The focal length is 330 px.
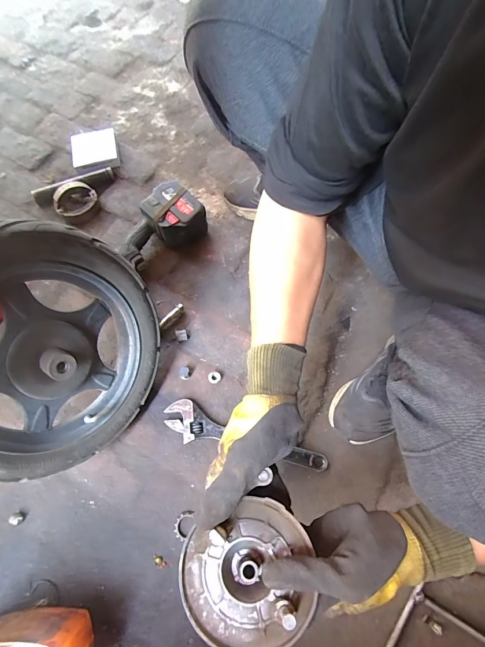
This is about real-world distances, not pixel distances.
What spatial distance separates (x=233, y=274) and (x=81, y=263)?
1.136 ft

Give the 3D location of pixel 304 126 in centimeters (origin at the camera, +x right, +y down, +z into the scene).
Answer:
(5.0, -16.4, 30.5)

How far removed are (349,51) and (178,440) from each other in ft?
1.74

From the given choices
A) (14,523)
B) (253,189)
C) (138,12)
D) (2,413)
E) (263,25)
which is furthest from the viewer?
(138,12)

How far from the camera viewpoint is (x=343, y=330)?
67.7 cm

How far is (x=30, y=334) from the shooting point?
1.343ft

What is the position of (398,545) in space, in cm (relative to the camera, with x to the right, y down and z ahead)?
(13.9, 20.3, 29.1)

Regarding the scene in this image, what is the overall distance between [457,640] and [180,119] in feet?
3.98

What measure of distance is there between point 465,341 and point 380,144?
16.7 centimetres

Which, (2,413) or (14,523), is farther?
(2,413)

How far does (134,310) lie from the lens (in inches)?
19.96

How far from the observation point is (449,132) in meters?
0.22

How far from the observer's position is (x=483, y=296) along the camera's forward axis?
279 mm

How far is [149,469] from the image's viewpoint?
1.762 ft

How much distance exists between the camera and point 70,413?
22.63 inches

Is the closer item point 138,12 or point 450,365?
point 450,365

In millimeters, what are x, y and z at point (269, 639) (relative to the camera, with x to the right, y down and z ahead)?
(24, 286, 270)

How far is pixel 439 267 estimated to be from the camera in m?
0.31

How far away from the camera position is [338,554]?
0.929 feet

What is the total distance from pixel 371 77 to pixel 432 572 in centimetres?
39.0

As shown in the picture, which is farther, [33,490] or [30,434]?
[33,490]

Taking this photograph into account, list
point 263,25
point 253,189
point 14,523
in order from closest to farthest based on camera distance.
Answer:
1. point 263,25
2. point 14,523
3. point 253,189

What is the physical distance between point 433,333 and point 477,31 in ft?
0.61
